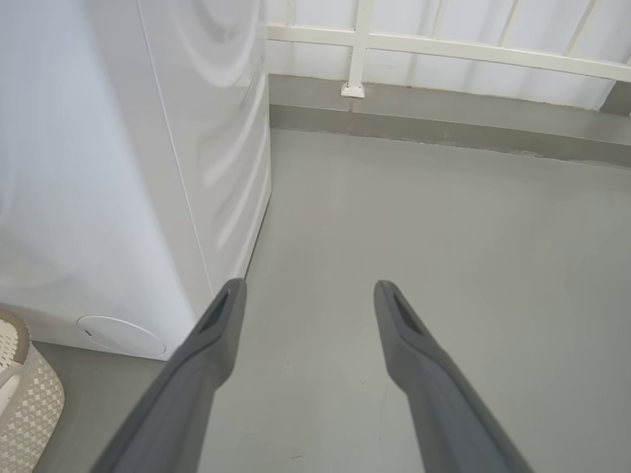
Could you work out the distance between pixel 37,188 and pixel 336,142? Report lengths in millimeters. 748
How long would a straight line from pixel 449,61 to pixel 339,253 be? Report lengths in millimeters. 741
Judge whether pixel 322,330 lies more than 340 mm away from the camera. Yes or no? yes
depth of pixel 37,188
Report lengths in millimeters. 218
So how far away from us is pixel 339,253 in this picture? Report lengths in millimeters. 609
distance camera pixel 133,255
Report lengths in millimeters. 262
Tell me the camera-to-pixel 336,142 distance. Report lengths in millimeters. 885
